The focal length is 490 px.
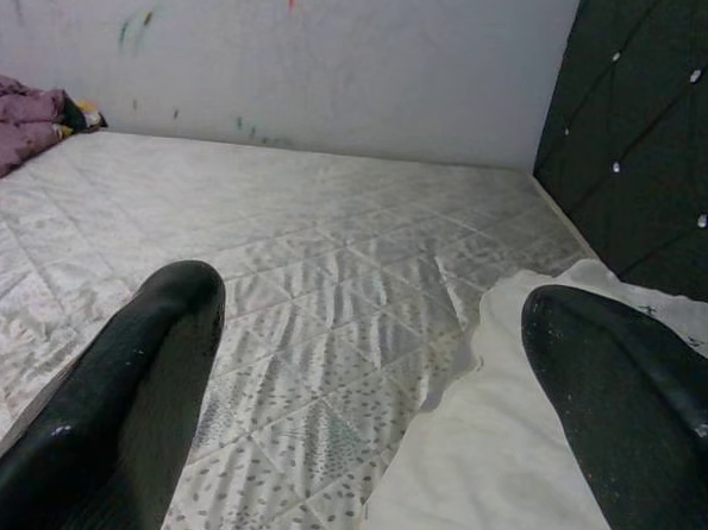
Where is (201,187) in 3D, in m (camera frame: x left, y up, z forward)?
(0.348, 0.178, 1.097)

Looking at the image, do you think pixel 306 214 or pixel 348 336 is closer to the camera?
pixel 348 336

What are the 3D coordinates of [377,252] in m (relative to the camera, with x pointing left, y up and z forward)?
(-0.043, 0.023, 0.902)

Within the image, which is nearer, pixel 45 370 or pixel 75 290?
pixel 45 370

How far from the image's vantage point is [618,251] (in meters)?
0.886

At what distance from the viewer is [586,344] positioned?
3.17 inches

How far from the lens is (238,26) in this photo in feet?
4.110

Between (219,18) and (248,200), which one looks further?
(219,18)

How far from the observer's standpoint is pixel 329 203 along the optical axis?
1.075 meters

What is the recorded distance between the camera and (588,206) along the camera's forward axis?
1.011 m

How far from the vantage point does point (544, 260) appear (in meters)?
0.928

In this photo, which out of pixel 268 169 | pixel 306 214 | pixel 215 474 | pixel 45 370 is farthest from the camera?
pixel 268 169

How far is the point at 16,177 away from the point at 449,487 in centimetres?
114.4

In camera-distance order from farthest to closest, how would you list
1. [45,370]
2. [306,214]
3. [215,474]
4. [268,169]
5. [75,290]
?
1. [268,169]
2. [306,214]
3. [75,290]
4. [45,370]
5. [215,474]

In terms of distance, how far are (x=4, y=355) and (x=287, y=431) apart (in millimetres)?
376

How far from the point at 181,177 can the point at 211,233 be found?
0.988 ft

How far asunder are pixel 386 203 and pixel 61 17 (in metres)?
1.012

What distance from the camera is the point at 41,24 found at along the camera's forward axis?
1.284 metres

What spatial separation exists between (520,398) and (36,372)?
0.552 metres

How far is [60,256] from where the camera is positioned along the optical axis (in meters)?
0.806

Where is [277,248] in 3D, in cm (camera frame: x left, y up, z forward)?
(14.0, 3.0, 88.4)

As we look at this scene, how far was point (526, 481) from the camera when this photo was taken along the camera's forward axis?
0.338 metres

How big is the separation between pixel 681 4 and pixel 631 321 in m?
0.950
